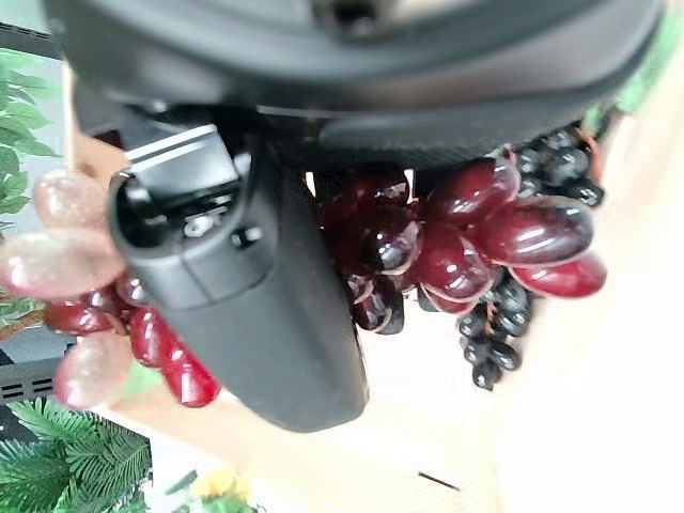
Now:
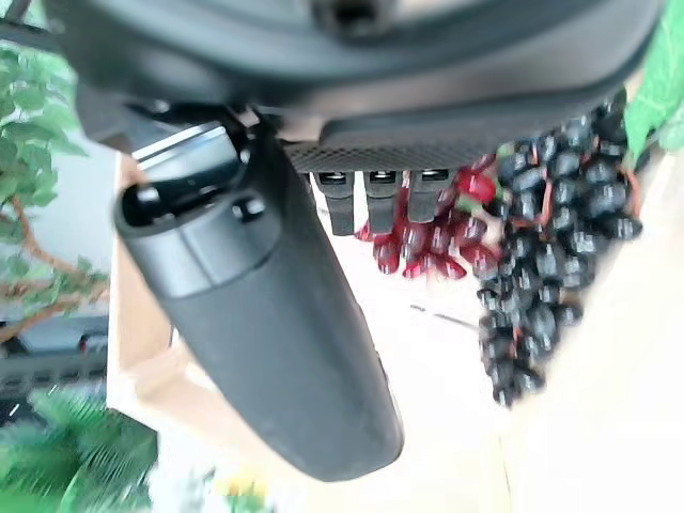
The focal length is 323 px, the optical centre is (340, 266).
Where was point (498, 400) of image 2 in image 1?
[478, 382]
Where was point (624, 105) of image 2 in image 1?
hidden
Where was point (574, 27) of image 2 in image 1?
on the gripper
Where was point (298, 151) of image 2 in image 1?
on the gripper
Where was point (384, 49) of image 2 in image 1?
on the gripper
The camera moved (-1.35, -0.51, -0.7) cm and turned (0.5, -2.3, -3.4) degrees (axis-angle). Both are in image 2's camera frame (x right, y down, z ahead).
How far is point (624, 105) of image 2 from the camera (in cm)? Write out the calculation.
Same point in image 1: hidden, so can't triangulate
Depth by eye ≈ 19.8 cm
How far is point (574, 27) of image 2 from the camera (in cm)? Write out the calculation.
Same point in image 1: it moves with the camera, so can't triangulate
Depth by eye ≈ 4.2 cm
